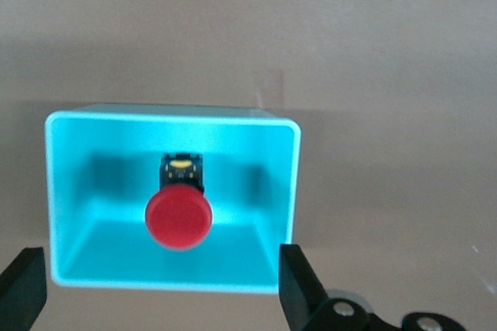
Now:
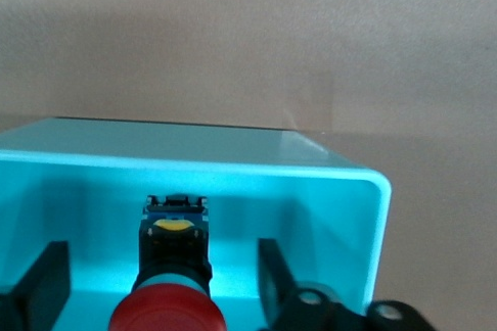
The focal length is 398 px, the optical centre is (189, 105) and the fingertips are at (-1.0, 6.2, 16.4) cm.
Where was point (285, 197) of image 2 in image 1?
[254, 164]
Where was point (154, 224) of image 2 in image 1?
[169, 164]
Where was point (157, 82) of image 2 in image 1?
[168, 79]
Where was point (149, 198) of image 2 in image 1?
[165, 155]
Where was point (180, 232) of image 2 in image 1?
[185, 168]
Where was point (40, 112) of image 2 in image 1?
[93, 100]
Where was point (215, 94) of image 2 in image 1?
[206, 86]
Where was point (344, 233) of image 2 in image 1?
[278, 174]
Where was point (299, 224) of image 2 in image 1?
[262, 178]
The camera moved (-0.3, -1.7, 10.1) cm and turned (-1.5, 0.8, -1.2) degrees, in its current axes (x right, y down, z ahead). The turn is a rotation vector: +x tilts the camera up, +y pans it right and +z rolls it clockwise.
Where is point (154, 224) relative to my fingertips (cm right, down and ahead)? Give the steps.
Same point in image 1: (169, 164)
Lens distortion: small
With the camera's turn undone = (169, 164) rotated by (1.5, -0.8, 1.2) degrees = (162, 153)
Shift in y = 153 − 224 = -71 px
Pixels from centre = 153 − 105 = 48 px
Depth = (focal length × move down − pixels from centre × move ahead) ÷ shift = (398 × (-1.7) − 48 × 10.1) ÷ (-71) = (-676.6 − 484.8) ÷ (-71) = -1161.4 ÷ (-71) = 16.4 cm
Right of the camera = (x − centre x) × depth ÷ focal length = (154 − 189) × 16.4 ÷ 398 = -1.4 cm
Down from the camera = (y − centre y) × depth ÷ focal length = (224 − 105) × 16.4 ÷ 398 = 4.9 cm
From the fingertips = (right, down, depth) − fingertips = (-1.4, 4.9, 16.4) − (-1.0, 6.2, 16.4) = (-0.4, -1.3, 0.0) cm
Between the fingers? maybe
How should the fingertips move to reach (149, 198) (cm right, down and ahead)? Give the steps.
Same point in image 1: (165, 155)
Lens distortion: small
With the camera's turn undone = (165, 155) rotated by (1.5, -0.8, 1.2) degrees = (159, 144)
Shift in y = 144 − 198 = -54 px
Pixels from centre = 144 − 105 = 39 px
Depth = (focal length × move down − pixels from centre × move ahead) ÷ shift = (398 × (-1.7) − 39 × 10.1) ÷ (-54) = (-676.6 − 393.9) ÷ (-54) = -1070.5 ÷ (-54) = 19.8 cm
Right of the camera = (x − centre x) × depth ÷ focal length = (149 − 189) × 19.8 ÷ 398 = -2.0 cm
Down from the camera = (y − centre y) × depth ÷ focal length = (198 − 105) × 19.8 ÷ 398 = 4.6 cm
From the fingertips = (right, down, depth) − fingertips = (-2.0, 4.6, 19.8) − (-1.0, 6.2, 16.4) = (-1.0, -1.6, 3.4) cm
Between the fingers? no
